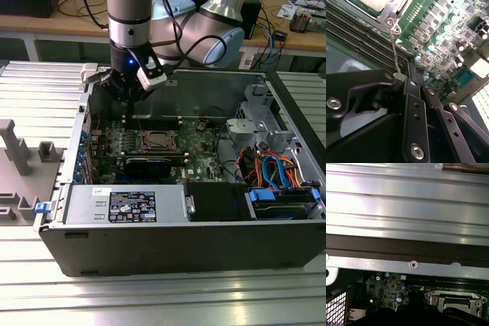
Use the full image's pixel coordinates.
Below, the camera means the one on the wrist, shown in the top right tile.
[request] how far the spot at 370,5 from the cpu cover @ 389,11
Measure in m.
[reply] about 0.021 m
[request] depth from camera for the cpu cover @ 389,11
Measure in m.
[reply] about 0.176 m
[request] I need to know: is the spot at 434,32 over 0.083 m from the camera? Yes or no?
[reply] yes
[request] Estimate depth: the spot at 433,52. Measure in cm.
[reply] about 21.1 cm
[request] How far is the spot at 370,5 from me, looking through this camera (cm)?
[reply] about 17.1 cm
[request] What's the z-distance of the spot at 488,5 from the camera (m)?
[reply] about 0.180 m
